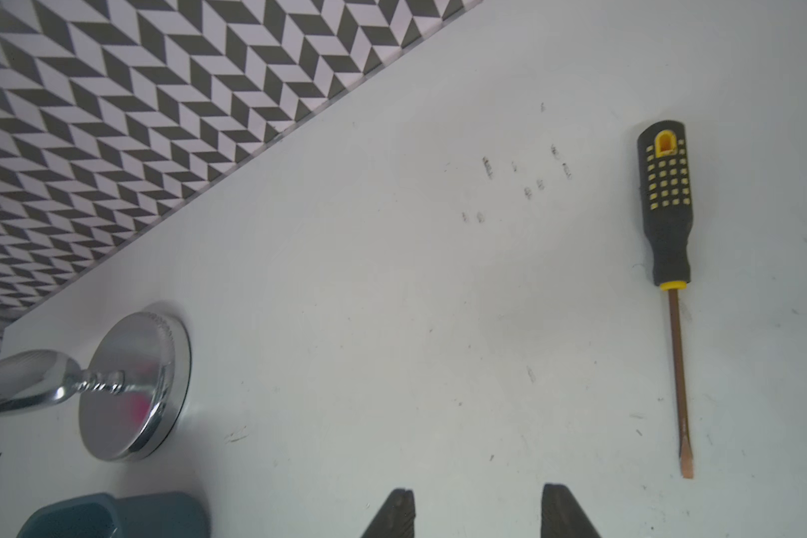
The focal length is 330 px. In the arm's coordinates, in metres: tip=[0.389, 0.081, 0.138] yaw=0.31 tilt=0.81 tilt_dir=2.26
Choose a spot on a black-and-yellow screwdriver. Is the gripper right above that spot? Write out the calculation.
Black-and-yellow screwdriver: at (662, 142)
Where the gripper would land: (537, 450)
Gap right in the picture: about 0.087 m
Gap up in the picture: about 0.166 m
Picture right, in the arm's axes = (cos(yaw), sin(yaw)) = (cos(0.31), sin(0.31)) = (0.952, 0.305)
Picture up, in the arm's axes = (-sin(yaw), cos(yaw)) = (-0.305, 0.952)
Move = gap right * picture right + gap up * picture up = 0.087 * (0.952, 0.305) + 0.166 * (-0.305, 0.952) = (0.032, 0.185) m
New position = tip + move = (0.389, 0.081) + (0.032, 0.185) = (0.421, 0.266) m
Length of the move = sqrt(0.032^2 + 0.185^2) = 0.188 m
Lined up (within 0.02 m)? 0.188 >= 0.02, so no
